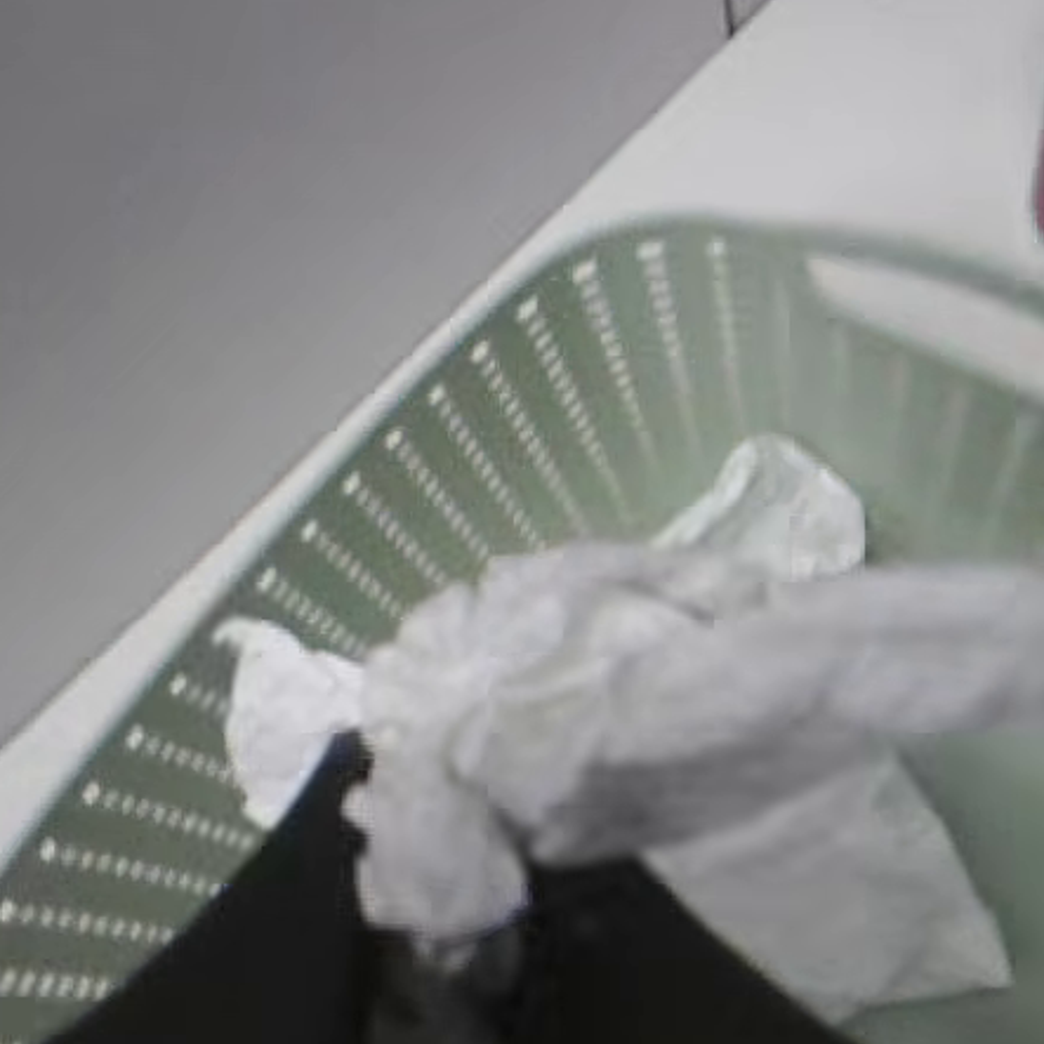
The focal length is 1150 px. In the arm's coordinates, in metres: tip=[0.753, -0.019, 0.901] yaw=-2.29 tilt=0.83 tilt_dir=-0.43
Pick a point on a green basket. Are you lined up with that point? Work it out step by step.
Green basket: pixel (587, 408)
Going straight down, the gripper lands at: (623, 934)
Gap right in the picture ≈ 0.006 m (measured in the arm's xy plane; from this camera angle, the point appears left of the landing spot)
Gap up in the picture ≈ 0.097 m
Picture right, in the arm's axes = (cos(yaw), sin(yaw)) = (cos(-2.29), sin(-2.29)) = (-0.659, -0.752)
Picture up, in the arm's axes = (-sin(yaw), cos(yaw)) = (0.752, -0.659)
Move = gap right × picture right + gap up × picture up = 0.006 × (-0.659, -0.752) + 0.097 × (0.752, -0.659) = (0.069, -0.068) m
Target = tip + move = (0.753, -0.019) + (0.069, -0.068) = (0.822, -0.087) m
Length of the move = √(0.069² + (-0.068)²) = 0.097 m
Lined up (within 0.02 m)? 0.097 ≥ 0.02, so no
